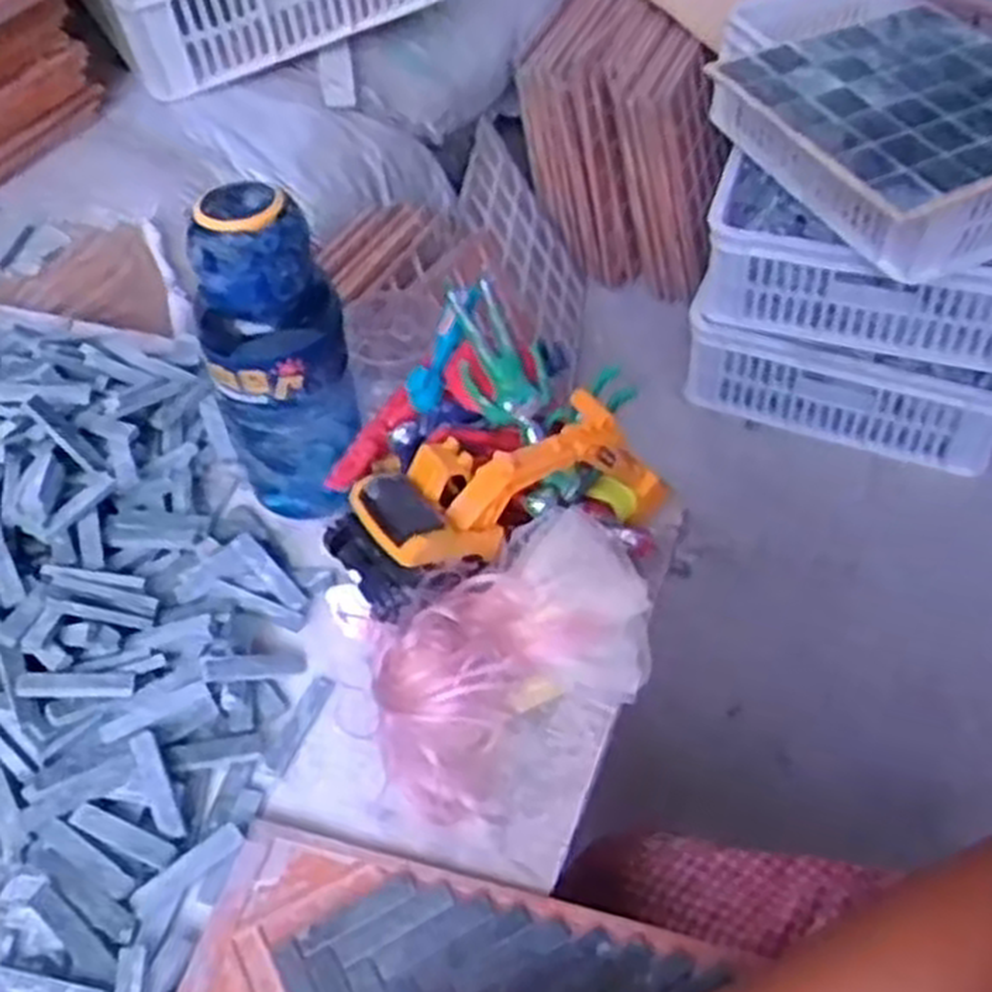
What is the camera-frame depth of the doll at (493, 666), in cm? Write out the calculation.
Edges: (387, 773), (632, 562)
Real size across the view ≈ 18.4 cm
Size in pixels = √((632 - 387)² + (773 - 562)²) = 323 px
Focal length ≈ 1020 px
Distance = focal length · real size / size in pixels = 1020 · 18.4 / 323 = 58.1 cm
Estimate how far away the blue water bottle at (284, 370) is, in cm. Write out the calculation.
Edges: (247, 180), (303, 518)
Real size across the view ≈ 22.4 cm
Size in pixels = √((303 - 247)² + (518 - 180)²) = 343 px
Distance = focal length · real size / size in pixels = 1020 · 22.4 / 343 = 66.6 cm
